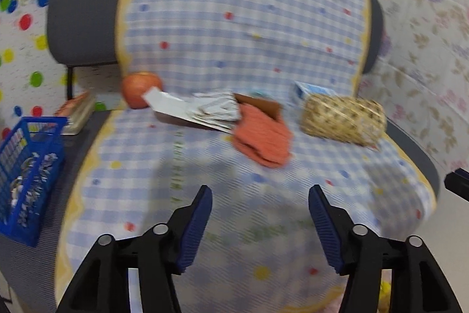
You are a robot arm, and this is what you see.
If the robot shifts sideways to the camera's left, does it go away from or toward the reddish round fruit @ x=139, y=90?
toward
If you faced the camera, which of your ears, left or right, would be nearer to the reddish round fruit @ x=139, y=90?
right
